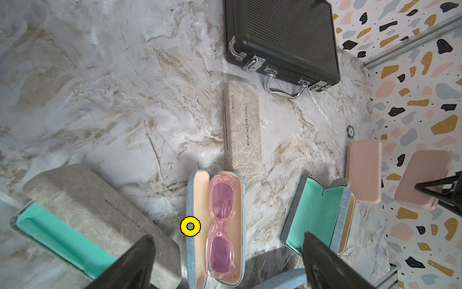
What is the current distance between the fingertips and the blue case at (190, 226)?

Roughly 5.2 inches.

